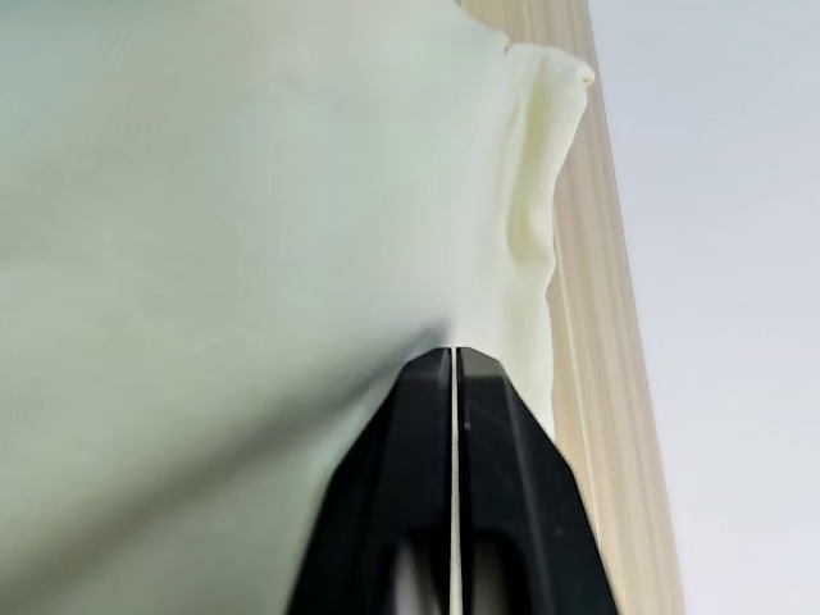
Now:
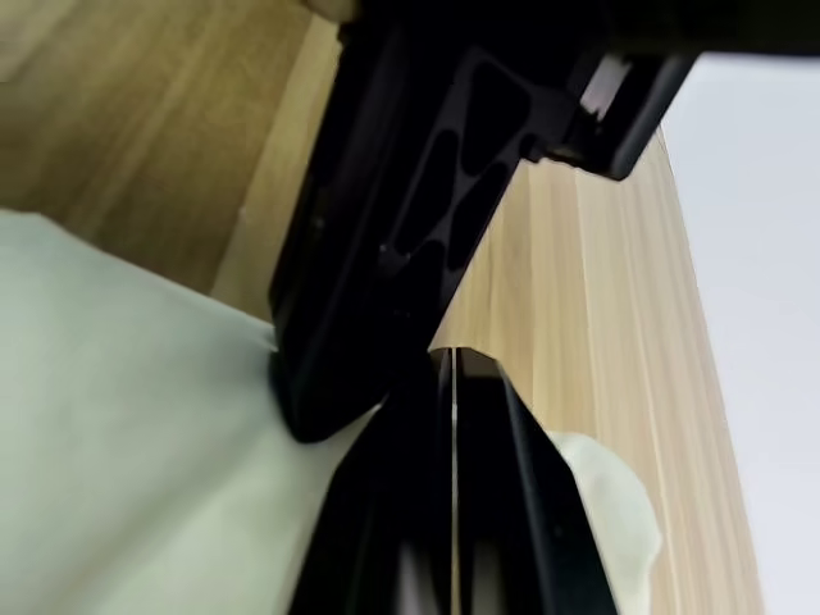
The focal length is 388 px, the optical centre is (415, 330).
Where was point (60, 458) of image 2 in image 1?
out of view
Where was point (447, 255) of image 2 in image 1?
moved
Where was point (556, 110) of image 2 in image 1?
moved
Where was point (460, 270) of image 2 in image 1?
moved
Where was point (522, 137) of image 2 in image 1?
moved
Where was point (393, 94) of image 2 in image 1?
moved
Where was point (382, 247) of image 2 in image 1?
moved
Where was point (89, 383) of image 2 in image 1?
out of view
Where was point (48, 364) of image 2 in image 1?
out of view
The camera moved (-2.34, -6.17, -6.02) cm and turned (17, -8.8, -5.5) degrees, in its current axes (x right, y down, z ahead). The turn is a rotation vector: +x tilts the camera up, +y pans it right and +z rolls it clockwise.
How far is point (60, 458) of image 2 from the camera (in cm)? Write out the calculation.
Same point in image 1: out of view, so can't triangulate
Depth ≈ 7.5 cm
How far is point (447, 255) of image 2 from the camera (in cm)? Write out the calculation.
Same point in image 1: it moved, so can't triangulate
Depth ≈ 7.5 cm
